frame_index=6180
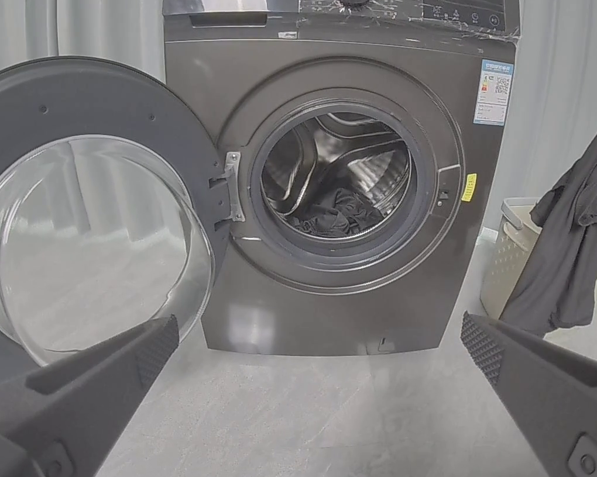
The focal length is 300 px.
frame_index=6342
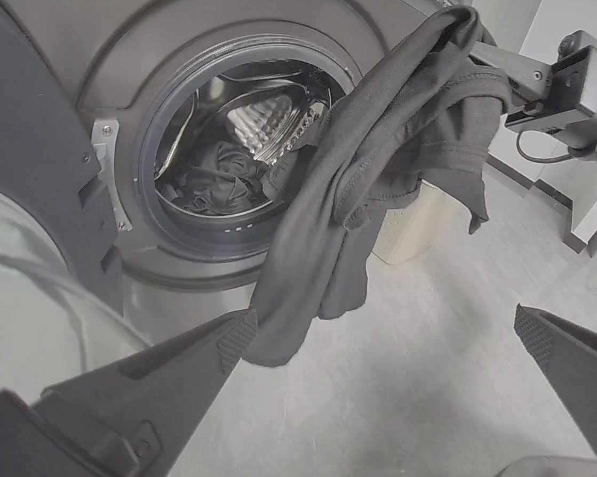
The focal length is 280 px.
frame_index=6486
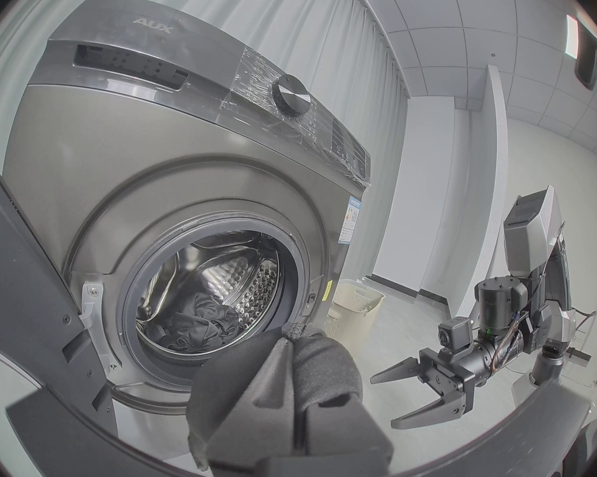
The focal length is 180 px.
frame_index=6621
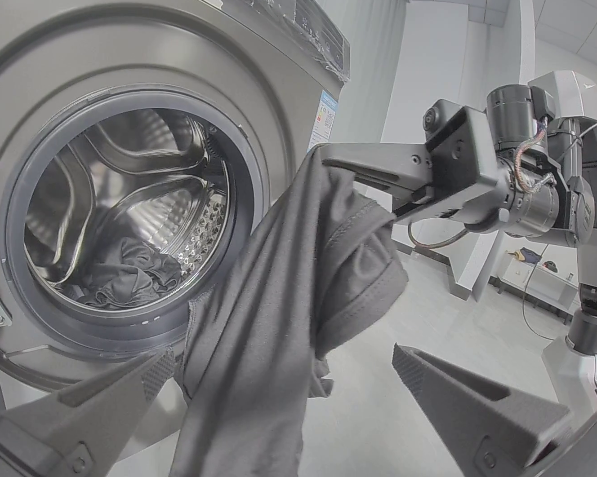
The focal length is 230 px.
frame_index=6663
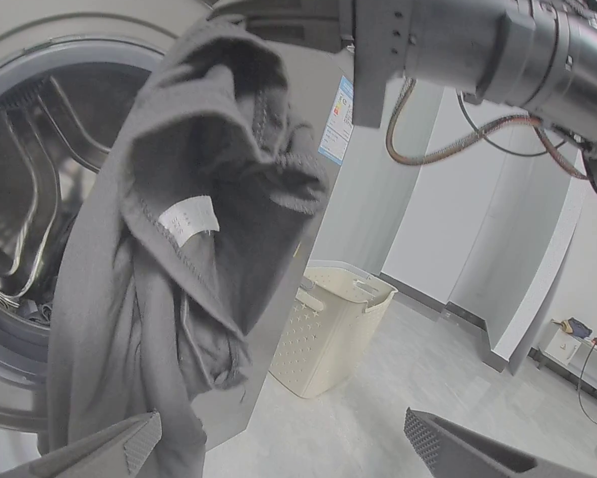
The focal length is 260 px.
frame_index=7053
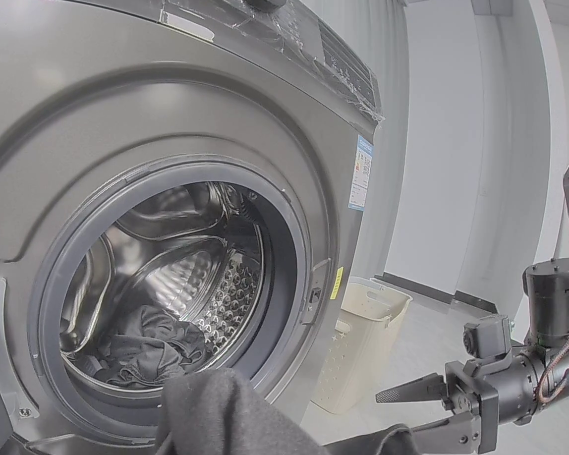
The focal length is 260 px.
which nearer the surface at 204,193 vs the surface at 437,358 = surface at 204,193
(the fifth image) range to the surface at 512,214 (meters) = 1.984
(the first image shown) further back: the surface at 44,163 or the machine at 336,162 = machine at 336,162
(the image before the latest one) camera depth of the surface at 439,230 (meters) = 2.233
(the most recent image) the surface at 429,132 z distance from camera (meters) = 2.265
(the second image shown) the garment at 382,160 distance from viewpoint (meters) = 0.174
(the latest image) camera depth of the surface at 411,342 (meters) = 1.320
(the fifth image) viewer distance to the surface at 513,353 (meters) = 1.341
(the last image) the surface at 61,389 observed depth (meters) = 0.129
